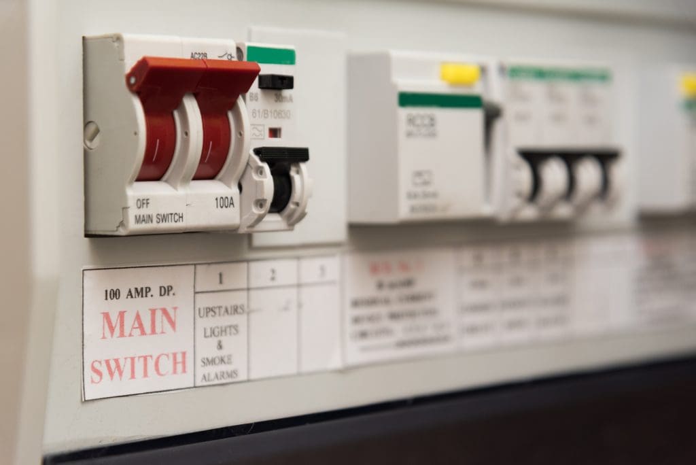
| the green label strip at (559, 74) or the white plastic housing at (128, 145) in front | The white plastic housing |
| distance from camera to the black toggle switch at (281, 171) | 325 mm |
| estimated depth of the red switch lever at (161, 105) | 300 mm |
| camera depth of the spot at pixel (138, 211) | 297 mm |
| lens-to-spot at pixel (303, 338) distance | 350 mm |
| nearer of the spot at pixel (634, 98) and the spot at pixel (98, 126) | The spot at pixel (98, 126) |
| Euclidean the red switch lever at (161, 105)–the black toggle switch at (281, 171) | 39 mm |
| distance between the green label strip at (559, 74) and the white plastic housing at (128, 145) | 146 mm |
